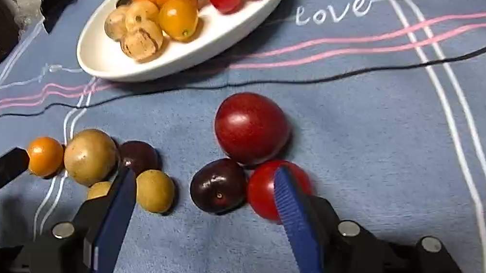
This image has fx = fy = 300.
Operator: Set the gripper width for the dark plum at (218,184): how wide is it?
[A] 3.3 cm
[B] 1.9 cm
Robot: A
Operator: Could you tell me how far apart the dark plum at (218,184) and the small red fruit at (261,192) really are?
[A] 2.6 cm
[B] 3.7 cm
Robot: A
